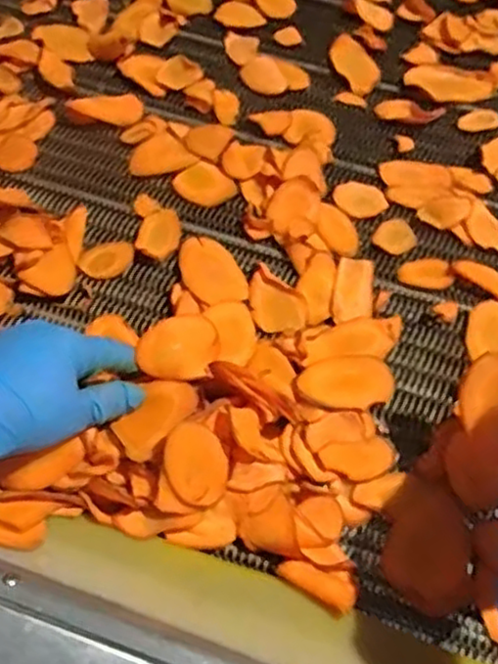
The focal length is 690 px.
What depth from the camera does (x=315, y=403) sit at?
46.7cm

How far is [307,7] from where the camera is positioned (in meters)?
0.746

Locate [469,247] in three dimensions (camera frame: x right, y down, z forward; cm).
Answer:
(17.5, -6.7, 57.4)

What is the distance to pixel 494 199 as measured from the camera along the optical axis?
0.602m

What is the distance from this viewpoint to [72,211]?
1.806 feet

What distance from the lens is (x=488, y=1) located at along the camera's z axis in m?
0.769

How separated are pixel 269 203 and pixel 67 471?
0.907 feet

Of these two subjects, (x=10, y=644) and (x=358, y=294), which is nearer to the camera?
(x=10, y=644)

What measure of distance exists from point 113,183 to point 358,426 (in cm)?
29.1

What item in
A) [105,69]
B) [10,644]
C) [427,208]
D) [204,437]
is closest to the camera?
[10,644]

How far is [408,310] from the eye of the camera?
531mm

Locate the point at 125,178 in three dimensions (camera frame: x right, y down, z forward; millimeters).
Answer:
(-104, -128, 587)

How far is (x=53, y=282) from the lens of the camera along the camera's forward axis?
0.514 meters

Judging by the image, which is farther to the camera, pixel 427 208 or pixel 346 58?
pixel 346 58

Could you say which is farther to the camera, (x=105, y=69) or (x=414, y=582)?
(x=105, y=69)

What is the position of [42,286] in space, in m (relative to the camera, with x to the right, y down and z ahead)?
(-0.154, -0.034, 0.511)

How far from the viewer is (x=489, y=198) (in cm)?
60.1

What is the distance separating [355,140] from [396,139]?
0.117ft

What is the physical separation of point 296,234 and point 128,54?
264 millimetres

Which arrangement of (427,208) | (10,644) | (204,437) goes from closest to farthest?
(10,644) → (204,437) → (427,208)

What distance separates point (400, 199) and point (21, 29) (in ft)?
1.333

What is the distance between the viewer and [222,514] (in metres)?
0.434

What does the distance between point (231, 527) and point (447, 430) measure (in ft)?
0.507
